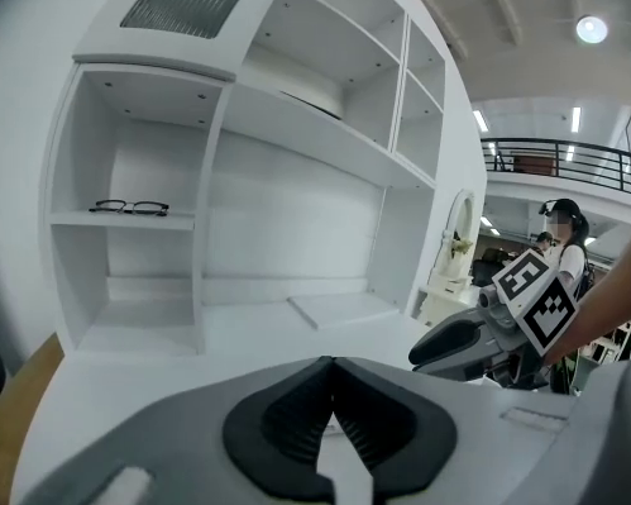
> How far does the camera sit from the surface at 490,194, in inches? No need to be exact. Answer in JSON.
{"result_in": 114}
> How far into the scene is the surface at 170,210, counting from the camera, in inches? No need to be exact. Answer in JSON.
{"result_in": 18}
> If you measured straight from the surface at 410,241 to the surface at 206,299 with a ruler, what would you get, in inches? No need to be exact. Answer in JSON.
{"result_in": 30}
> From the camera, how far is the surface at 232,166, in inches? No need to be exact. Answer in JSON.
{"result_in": 20}
